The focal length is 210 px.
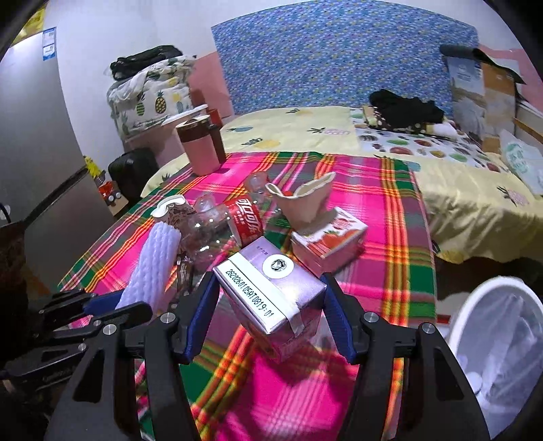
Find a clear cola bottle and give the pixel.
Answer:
(234, 224)

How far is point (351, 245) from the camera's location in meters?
0.205

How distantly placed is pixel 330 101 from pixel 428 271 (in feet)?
4.400

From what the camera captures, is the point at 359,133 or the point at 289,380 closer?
the point at 289,380

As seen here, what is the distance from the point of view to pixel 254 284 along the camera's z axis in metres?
0.098

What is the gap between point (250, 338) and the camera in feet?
0.571

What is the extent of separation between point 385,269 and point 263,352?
0.154 m

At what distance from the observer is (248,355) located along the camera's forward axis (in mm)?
160

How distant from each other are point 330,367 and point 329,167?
0.353 m

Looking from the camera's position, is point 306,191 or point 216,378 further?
point 306,191

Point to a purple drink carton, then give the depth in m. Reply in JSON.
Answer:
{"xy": [272, 295], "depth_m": 0.092}

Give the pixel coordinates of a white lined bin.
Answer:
(502,346)

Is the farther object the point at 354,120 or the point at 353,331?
the point at 354,120

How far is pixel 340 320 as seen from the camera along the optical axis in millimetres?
78

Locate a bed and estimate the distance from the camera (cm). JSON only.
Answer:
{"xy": [305, 129], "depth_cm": 92.8}

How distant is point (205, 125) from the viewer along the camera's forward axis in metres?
0.417

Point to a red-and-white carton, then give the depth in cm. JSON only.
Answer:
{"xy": [329, 241], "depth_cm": 20.5}

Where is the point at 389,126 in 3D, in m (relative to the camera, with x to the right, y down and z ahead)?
(0.593, -0.478, 0.794)

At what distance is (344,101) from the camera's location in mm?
1130

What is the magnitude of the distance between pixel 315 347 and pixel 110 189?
131.0cm

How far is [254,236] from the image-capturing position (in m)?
0.247

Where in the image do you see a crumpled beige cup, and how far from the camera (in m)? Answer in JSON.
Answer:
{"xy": [302, 204], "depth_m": 0.206}

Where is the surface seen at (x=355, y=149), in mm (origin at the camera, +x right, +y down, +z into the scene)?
(312, -268, 651)
